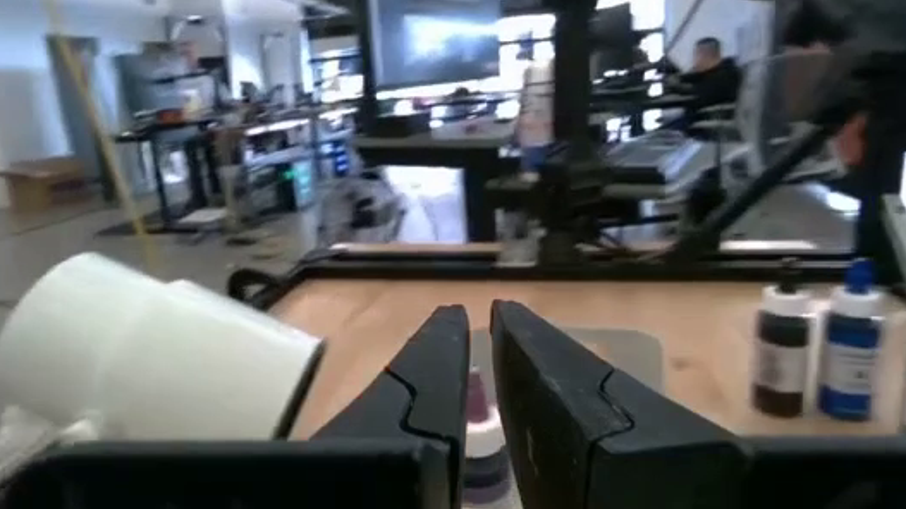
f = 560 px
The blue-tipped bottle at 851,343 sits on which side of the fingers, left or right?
Right.
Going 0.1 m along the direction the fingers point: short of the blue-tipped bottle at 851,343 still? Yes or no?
Yes.
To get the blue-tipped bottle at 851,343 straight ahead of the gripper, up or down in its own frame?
Down.
